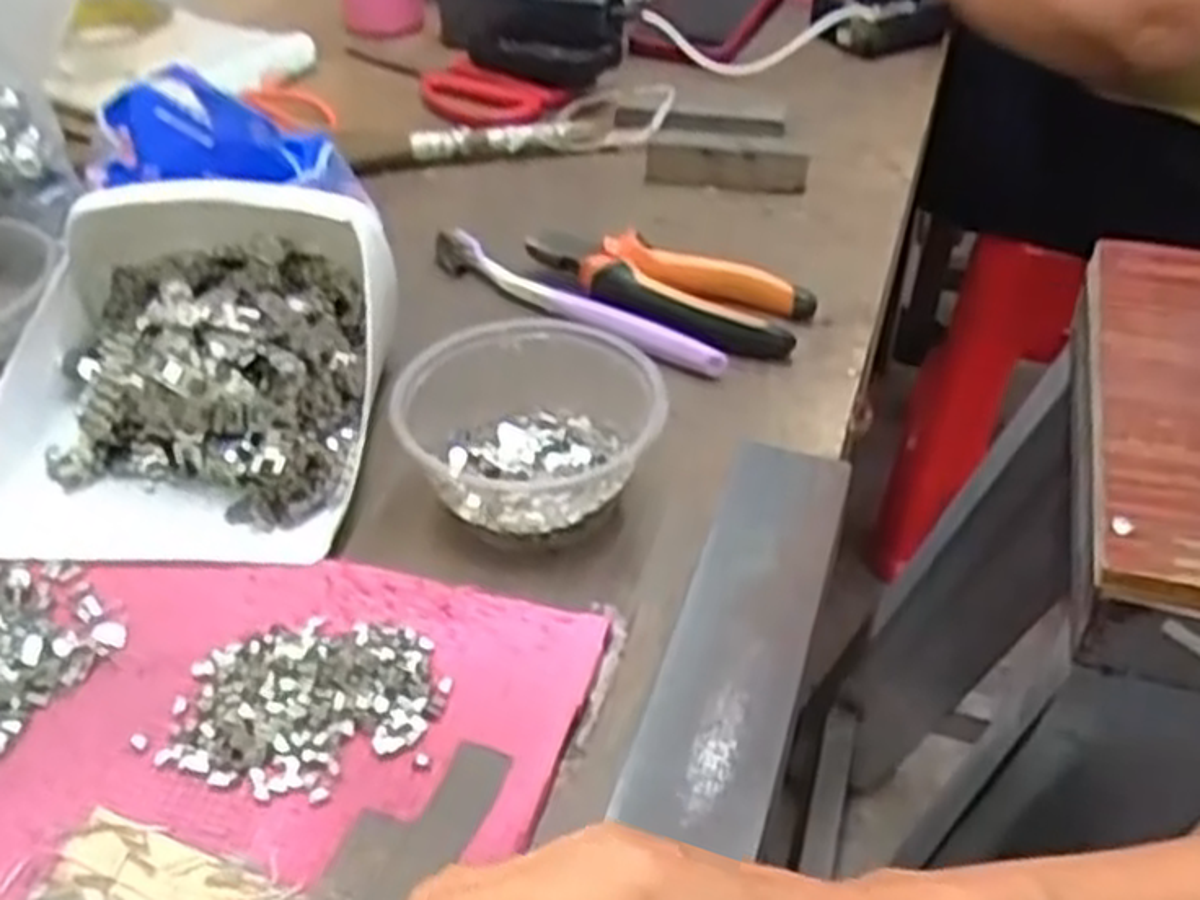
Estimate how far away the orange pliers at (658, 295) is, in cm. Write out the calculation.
Edge pixels: (526, 239), (789, 357)
Physical size across the line of sight ≈ 14.8 cm
Size in pixels = √((789 − 526)² + (357 − 239)²) = 288 px
Focal length ≈ 1180 px
Depth = focal length × physical size ÷ size in pixels = 1180 × 14.8 ÷ 288 = 60.6 cm
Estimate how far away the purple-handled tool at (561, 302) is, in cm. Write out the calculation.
Edge pixels: (437, 243), (720, 376)
Physical size across the line of sight ≈ 16.0 cm
Size in pixels = √((720 − 437)² + (376 − 243)²) = 313 px
Depth = focal length × physical size ÷ size in pixels = 1180 × 16.0 ÷ 313 = 60.3 cm
